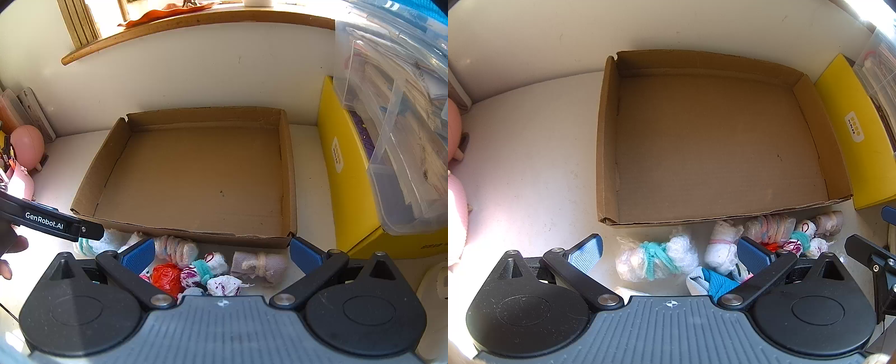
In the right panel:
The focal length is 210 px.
distance from camera to the blue sock at column 716, row 284? Measure in cm.

approx. 19.4 centimeters

what is distance of the spot at pixel column 705, row 104 to the camera
Measure in cm.

approx. 28.2 centimeters

Distance from camera to the spot at pixel column 746, row 80: does it exceed 50 centimeters? True or false?

false

Please report the distance between the lens and the spot at pixel column 702, row 237. Measure in cm.

approx. 24.1 centimeters

What distance separates the blue sock at column 716, row 284 from the spot at pixel column 520, row 242? Measure in cm.

approx. 24.5 centimeters

